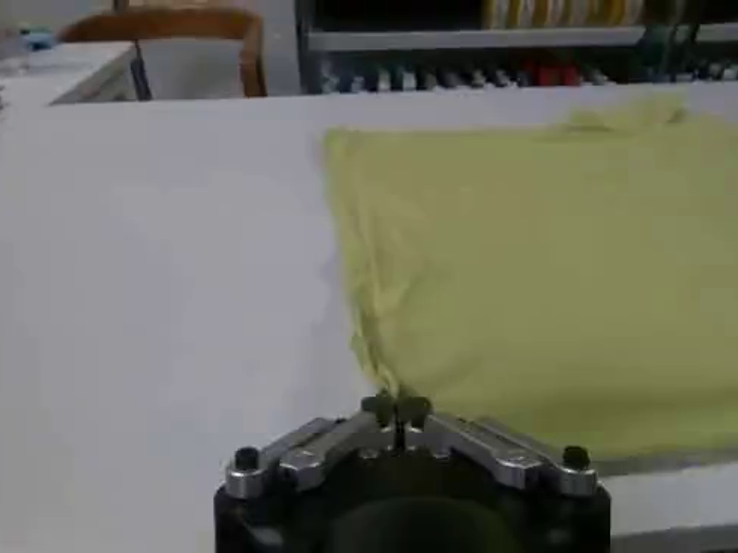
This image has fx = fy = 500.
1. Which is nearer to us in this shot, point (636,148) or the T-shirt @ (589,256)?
The T-shirt @ (589,256).
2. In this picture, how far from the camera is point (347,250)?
About 0.360 meters.
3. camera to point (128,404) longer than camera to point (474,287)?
No.
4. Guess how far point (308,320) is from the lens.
About 0.305 meters.
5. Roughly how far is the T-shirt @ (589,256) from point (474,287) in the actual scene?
About 0.096 meters.
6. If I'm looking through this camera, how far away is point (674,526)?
About 0.204 meters.
